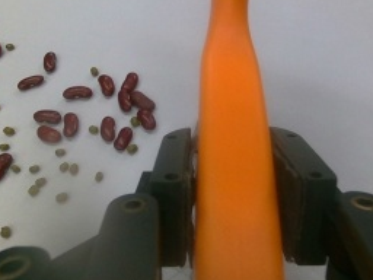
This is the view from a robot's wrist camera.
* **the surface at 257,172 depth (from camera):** 0.083 m.
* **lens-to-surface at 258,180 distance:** 0.082 m.
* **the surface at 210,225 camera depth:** 0.078 m.
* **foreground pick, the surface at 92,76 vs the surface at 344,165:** The surface at 344,165.
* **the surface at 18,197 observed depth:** 0.164 m.
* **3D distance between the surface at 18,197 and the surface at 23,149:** 0.028 m.
